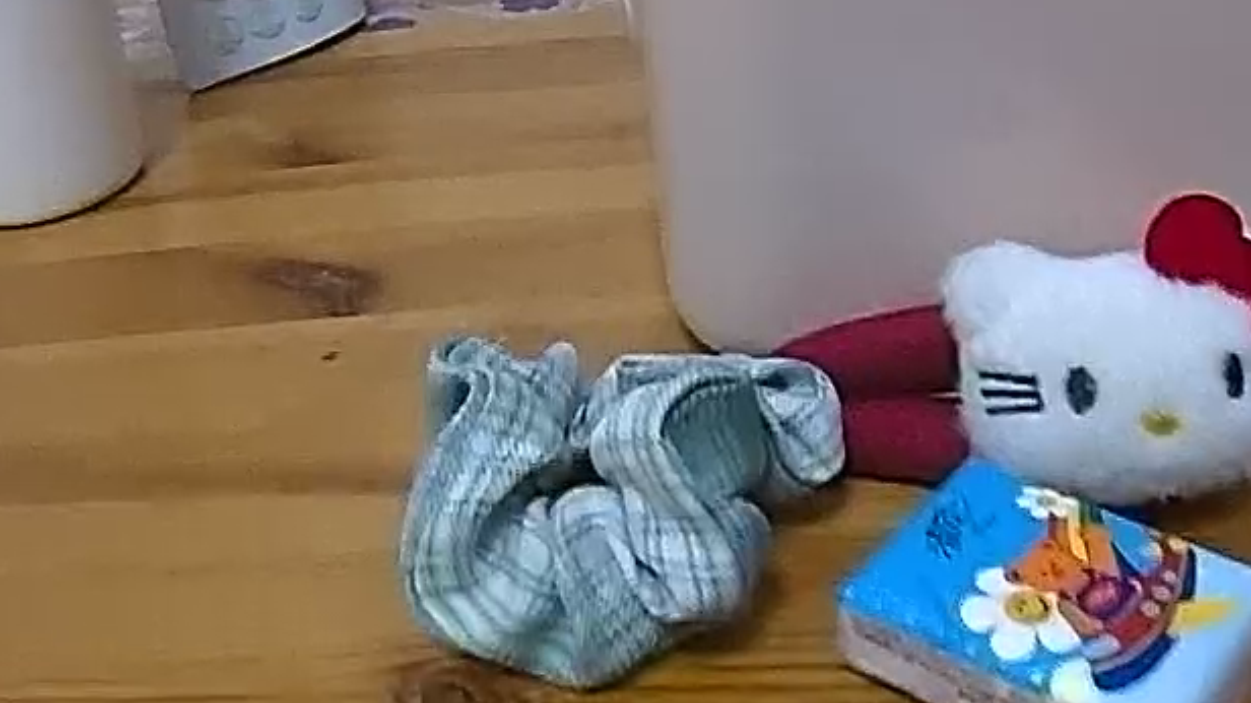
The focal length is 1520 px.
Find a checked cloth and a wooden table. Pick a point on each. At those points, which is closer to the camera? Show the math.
Checked cloth: at (600, 508), depth ≈ 25.5 cm
Wooden table: at (31, 641), depth ≈ 28.2 cm
Depths: 25.5 < 28.2
Closer: checked cloth
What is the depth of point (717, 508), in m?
0.26
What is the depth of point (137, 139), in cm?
44.7
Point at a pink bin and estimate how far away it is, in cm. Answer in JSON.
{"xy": [1209, 92], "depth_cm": 26.8}
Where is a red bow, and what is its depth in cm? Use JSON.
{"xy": [1225, 261], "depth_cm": 26.8}
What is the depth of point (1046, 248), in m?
0.29
